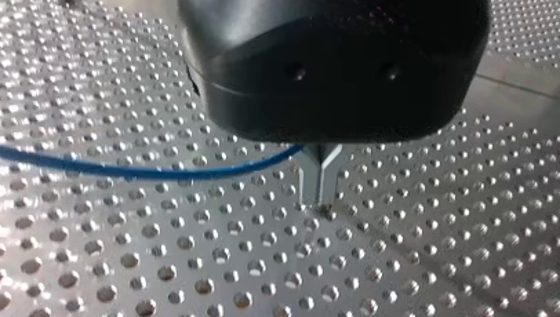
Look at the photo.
1. Say the depth of the spot at pixel column 531, row 287. Answer in metres.
0.231
2. Has the spot at pixel column 164, row 299 got more than 0.09m of space between it and the camera? Write 1 for yes and 0 for no.
1
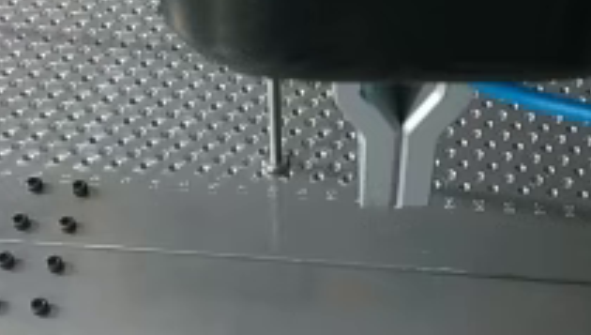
3. Say the depth of the spot at pixel column 223, row 108. Answer in metres.
0.630
4. Has the spot at pixel column 586, row 144 got more than 0.3m of space between it and the camera? Write 1 for yes and 0 for no.
1
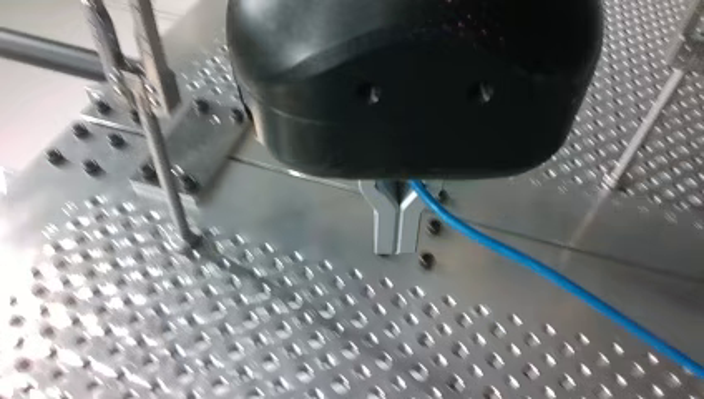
5. Say the depth of the spot at pixel column 660, row 158. Answer in metres.
0.421
6. Has the spot at pixel column 130, row 92 got more than 0.5m of space between it and the camera? Write 1 for yes and 0 for no.
0
